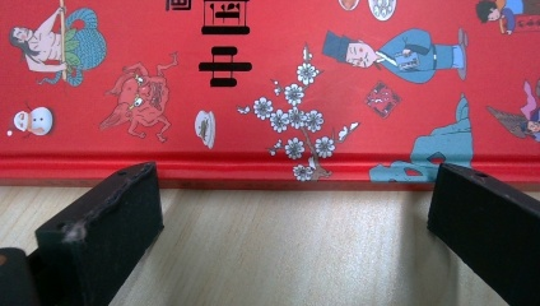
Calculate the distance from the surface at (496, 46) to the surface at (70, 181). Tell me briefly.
Around 14.5 centimeters.
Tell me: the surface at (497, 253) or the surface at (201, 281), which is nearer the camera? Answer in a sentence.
The surface at (497, 253) is closer.
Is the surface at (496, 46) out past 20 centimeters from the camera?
Nope.
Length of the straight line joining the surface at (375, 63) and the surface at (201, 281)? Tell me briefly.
About 8.8 centimeters.
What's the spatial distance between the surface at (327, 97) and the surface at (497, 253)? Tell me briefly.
Somewhere around 5.8 centimeters.
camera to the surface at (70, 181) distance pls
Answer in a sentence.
I'd say 8.7 centimeters.
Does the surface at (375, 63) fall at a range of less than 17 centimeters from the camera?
Yep.
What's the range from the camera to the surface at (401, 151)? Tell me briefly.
Roughly 8.5 centimeters from the viewpoint.
